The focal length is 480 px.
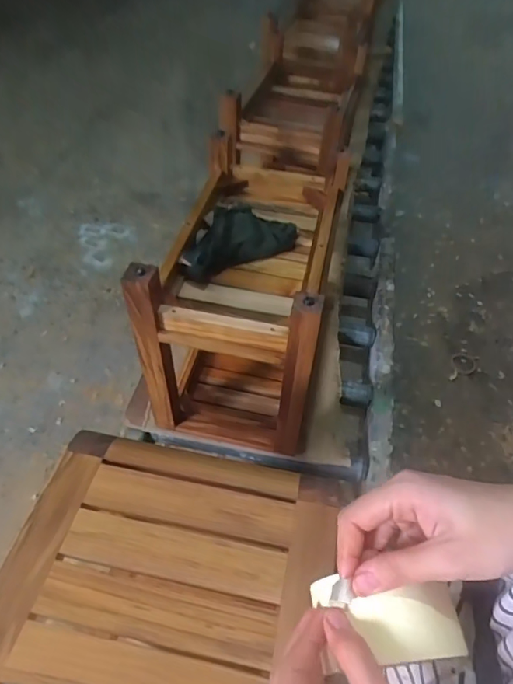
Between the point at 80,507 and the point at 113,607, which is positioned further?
the point at 80,507

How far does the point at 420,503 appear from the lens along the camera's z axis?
0.27 m

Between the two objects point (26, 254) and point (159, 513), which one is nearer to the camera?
point (159, 513)

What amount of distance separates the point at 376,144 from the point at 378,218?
83.7 centimetres

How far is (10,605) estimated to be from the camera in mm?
420

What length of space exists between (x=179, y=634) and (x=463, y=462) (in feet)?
4.24

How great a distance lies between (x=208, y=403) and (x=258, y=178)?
20.78 inches

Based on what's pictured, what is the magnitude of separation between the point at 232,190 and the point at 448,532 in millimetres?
953

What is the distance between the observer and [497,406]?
1.65 metres

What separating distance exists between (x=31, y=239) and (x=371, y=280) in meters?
1.49

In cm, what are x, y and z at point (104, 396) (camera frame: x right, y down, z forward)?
(-49.6, 17.9, 156.2)

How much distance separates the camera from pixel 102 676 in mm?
389

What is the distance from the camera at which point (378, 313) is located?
4.466 ft

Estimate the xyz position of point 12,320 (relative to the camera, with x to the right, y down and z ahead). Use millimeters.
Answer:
(-902, -79, 1764)

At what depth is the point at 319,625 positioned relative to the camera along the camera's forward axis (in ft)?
0.90

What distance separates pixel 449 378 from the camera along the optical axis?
1.69m

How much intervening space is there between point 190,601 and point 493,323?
1756mm

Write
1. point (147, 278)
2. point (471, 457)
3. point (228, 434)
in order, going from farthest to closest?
1. point (471, 457)
2. point (228, 434)
3. point (147, 278)

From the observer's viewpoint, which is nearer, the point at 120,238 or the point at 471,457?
the point at 471,457

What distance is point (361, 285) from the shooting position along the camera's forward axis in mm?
1506

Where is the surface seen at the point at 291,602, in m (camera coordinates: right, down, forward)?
(0.032, 0.236, 0.433)

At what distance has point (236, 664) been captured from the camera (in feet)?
1.30

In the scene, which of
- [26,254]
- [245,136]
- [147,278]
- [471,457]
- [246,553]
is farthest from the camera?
[26,254]
